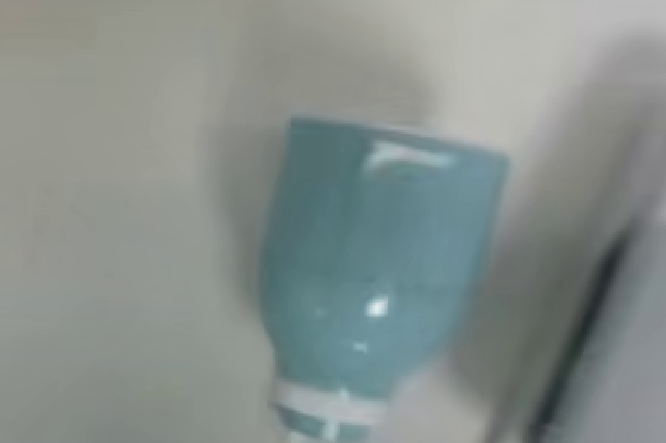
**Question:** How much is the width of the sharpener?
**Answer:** 53 millimeters

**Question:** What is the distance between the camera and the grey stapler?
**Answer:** 228 millimeters

